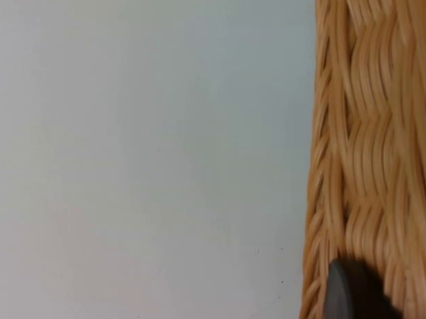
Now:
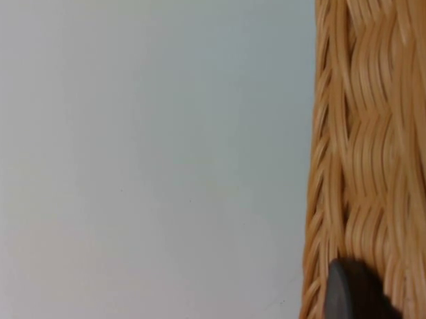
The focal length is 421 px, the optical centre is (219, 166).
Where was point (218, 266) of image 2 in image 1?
[189, 216]
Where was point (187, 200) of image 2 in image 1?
[155, 149]
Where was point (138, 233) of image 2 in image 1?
[103, 184]
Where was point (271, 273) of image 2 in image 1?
[243, 222]
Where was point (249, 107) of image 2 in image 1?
[219, 49]
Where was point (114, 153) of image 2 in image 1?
[72, 99]
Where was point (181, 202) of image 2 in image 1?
[148, 151]
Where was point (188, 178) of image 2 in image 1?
[155, 125]
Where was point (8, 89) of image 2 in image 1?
out of view
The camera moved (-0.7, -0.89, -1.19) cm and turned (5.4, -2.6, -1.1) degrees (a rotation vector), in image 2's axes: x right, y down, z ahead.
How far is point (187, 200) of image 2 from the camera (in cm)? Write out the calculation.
Match in image 1: (155, 149)
Lens distortion: small
With the camera's turn undone = (155, 149) rotated by (-5.4, 2.6, 1.1) degrees = (174, 188)
Shift in x = 174 − 187 = -13 px
Pixels from centre = 174 − 219 = -45 px
Depth = (focal length × move right − pixels from centre × move ahead) / shift = (421 × (-0.7) − (-45) × (-1.19)) / (-13) = (-294.7 − 53.55) / (-13) = -348.25 / (-13) = 26.8 cm
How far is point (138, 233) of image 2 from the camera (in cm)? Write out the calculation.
Match in image 1: (103, 184)
Lens distortion: small
With the camera's turn undone = (103, 184) rotated by (-5.4, 2.6, 1.1) degrees = (122, 222)
Shift in x = 122 − 138 = -16 px
Pixels from centre = 122 − 219 = -97 px
Depth = (focal length × move right − pixels from centre × move ahead) / shift = (421 × (-0.7) − (-97) × (-1.19)) / (-16) = (-294.7 − 115.43) / (-16) = -410.13 / (-16) = 25.6 cm
